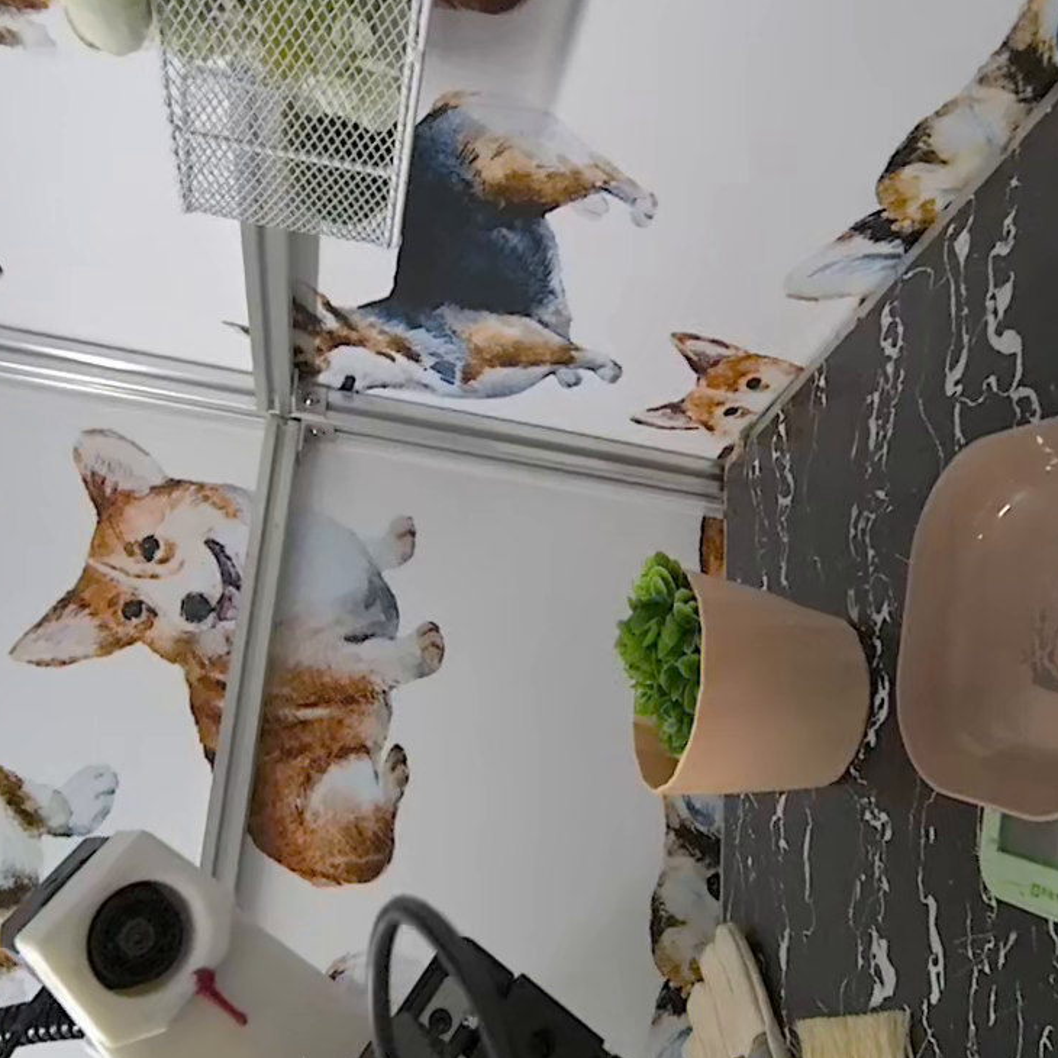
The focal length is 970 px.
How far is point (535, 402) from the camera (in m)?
0.885
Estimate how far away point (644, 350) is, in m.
0.802
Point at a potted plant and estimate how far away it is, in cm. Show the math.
Location: (751, 686)
Endpoints: (620, 657), (859, 746)
Apparent span = sqrt((859 - 620)**2 + (746 - 657)**2) = 255 px
Physical span ~ 16.0 cm
Depth = focal length * physical span / apparent span = 970 * 16.0 / 255 = 60.9 cm
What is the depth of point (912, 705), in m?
0.455
